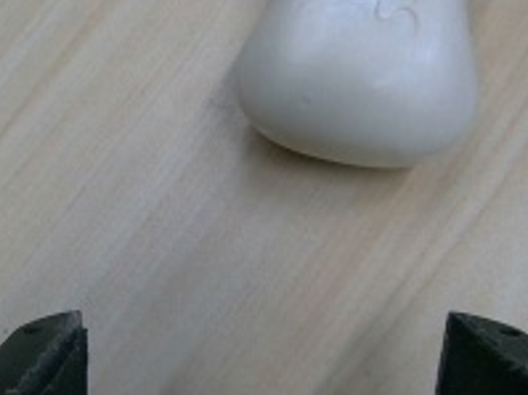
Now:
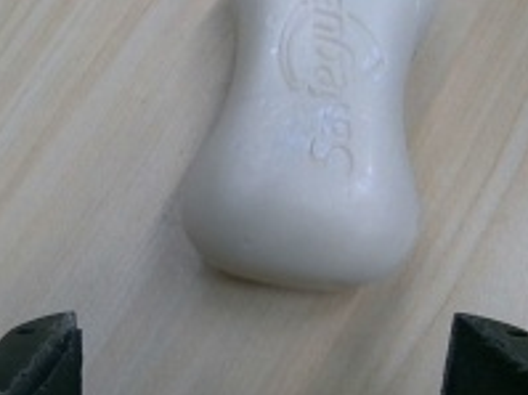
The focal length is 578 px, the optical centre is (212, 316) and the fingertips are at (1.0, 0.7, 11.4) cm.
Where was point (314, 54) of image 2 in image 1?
out of view
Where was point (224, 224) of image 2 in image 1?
[281, 83]
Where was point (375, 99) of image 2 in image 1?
out of view
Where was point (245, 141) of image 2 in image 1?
[308, 1]
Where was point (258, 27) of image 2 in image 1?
out of view
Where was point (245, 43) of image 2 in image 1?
out of view
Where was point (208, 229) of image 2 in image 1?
[263, 90]
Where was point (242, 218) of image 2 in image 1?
[302, 76]
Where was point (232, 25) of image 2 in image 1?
out of view
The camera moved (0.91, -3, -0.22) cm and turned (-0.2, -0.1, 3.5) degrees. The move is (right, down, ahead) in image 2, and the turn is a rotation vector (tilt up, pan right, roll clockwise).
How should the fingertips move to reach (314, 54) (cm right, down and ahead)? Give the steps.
In image 1: out of view, so can't triangulate
Depth by eye ≈ 12.2 cm
Right of the camera = (x − centre x) × depth / focal length = (314 − 212) × 12.2 / 578 = 2.2 cm
Down from the camera = (y − centre y) × depth / focal length = (54 − 316) × 12.2 / 578 = -5.5 cm
Offset = (right, down, depth) − fingertips = (2.2, -5.5, 12.2) − (1.0, 0.7, 11.4) = (1.2, -6.2, 0.8) cm
Between the fingers? no
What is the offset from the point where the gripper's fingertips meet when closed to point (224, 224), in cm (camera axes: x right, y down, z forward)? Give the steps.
In image 1: (281, 83)
Lens distortion: small
Corrected for the turn = (281, 83) rotated by (0.2, 0.1, -3.5) degrees = (268, 77)
Disparity in y = 77 − 224 = -147 px
Pixels from centre = 77 − 316 = -239 px
Depth = (focal length × move down − pixels from centre × move ahead) / disparity = (578 × (-3) − (-239) × (-0.22)) / (-147) = (-1734 − 52.58) / (-147) = -1786.58 / (-147) = 12.2 cm
Right of the camera = (x − centre x) × depth / focal length = (224 − 212) × 12.2 / 578 = 0.3 cm
Down from the camera = (y − centre y) × depth / focal length = (224 − 316) × 12.2 / 578 = -1.9 cm
Offset = (right, down, depth) − fingertips = (0.3, -1.9, 12.2) − (1.0, 0.7, 11.4) = (-0.7, -2.6, 0.8) cm
Between the fingers? no
